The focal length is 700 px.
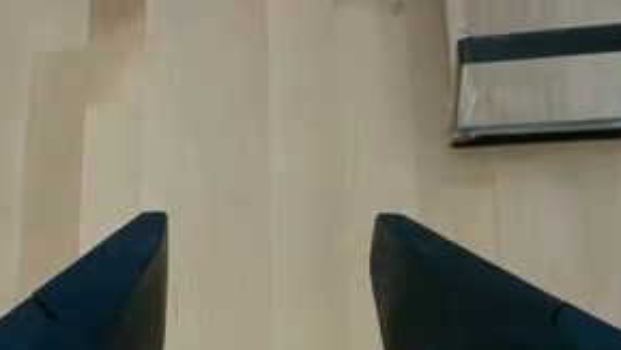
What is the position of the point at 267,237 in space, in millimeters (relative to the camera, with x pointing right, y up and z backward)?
(-30, -41, -466)

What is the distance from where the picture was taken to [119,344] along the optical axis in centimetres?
7.5

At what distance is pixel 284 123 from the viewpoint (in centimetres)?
47.9

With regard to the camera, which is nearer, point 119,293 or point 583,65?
point 119,293

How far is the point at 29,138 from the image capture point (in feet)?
1.663

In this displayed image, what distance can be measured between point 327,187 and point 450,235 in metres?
0.081

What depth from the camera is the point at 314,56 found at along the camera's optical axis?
48.5 cm

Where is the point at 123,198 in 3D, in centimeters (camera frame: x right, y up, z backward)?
(-13.4, -1.7, -48.6)

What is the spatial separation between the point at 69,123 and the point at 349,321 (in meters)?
0.248

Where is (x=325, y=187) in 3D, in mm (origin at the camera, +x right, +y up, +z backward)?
(8, -8, -467)

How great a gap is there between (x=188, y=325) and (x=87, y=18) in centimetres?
24.7

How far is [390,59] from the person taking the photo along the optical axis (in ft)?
1.564

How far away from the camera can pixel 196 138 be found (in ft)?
1.597

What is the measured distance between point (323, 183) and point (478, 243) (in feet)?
0.334

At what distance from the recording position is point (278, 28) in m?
0.493

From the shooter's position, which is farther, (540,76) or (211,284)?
(211,284)

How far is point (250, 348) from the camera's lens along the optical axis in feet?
1.490

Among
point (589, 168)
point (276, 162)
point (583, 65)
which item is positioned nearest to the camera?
point (583, 65)

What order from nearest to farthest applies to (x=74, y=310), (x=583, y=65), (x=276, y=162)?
(x=74, y=310) → (x=583, y=65) → (x=276, y=162)

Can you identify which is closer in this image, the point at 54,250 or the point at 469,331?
the point at 469,331

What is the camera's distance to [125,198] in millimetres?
486

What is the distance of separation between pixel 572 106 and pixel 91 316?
1.247 feet
